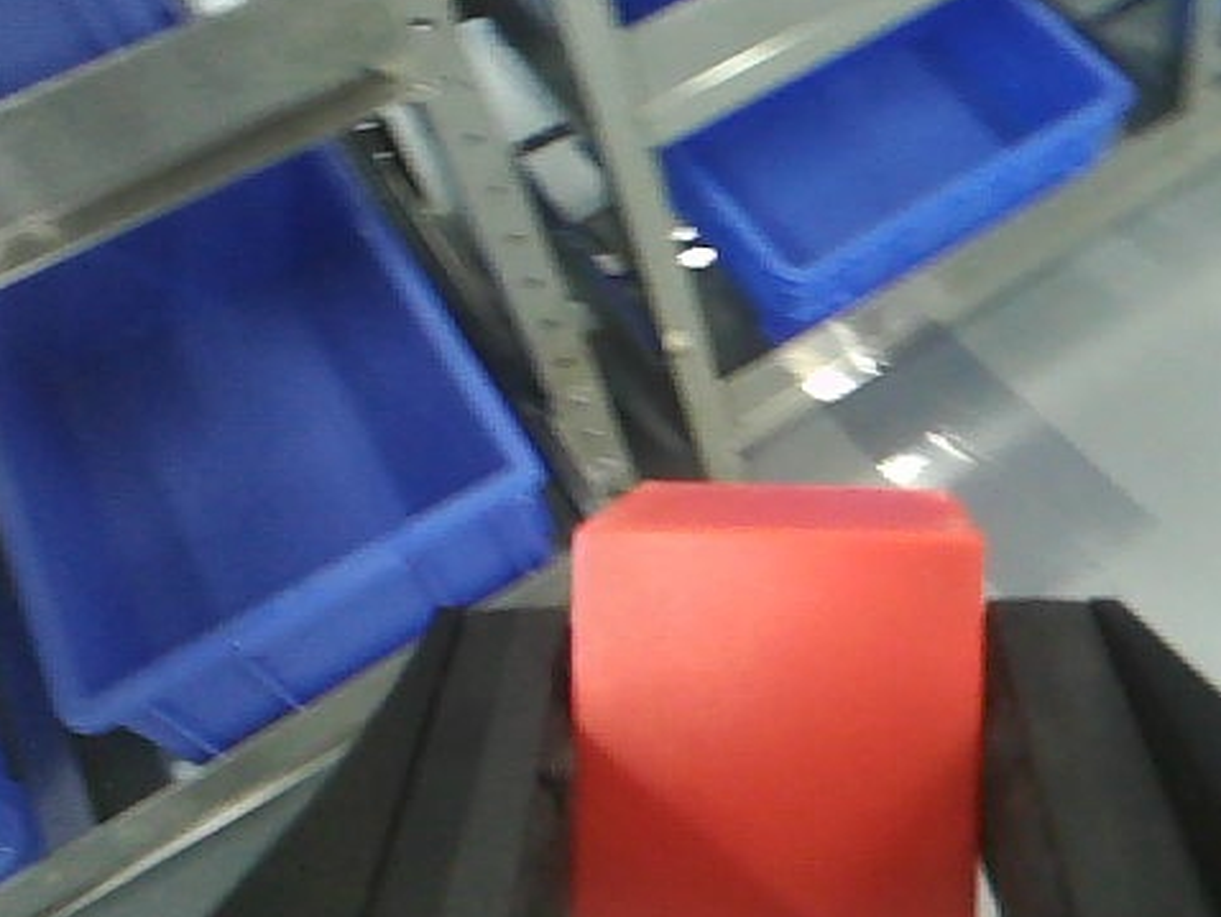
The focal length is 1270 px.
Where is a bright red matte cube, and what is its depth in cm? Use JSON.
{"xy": [775, 724], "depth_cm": 10.4}
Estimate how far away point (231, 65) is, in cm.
68.6
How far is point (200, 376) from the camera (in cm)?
124.3
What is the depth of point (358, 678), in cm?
98.8
